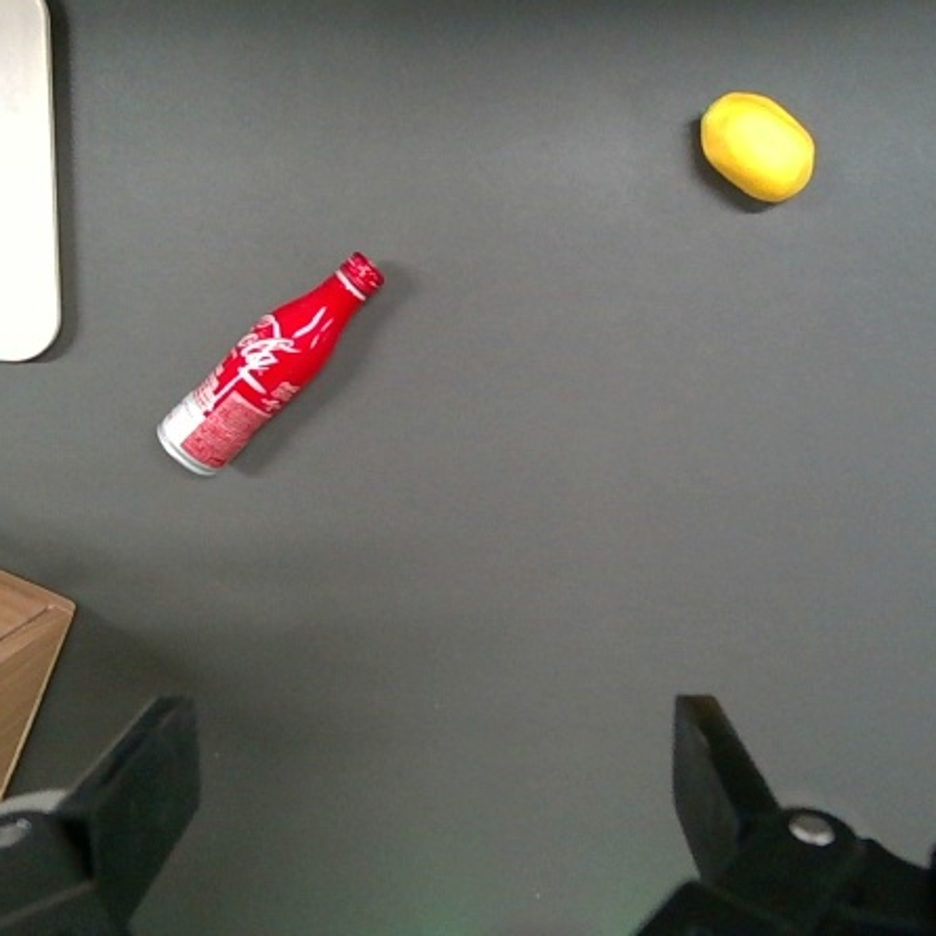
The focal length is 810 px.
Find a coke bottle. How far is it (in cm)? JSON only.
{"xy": [288, 347], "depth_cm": 52.6}
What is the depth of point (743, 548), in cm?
59.5
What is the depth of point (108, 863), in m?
0.108
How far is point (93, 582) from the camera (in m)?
0.606
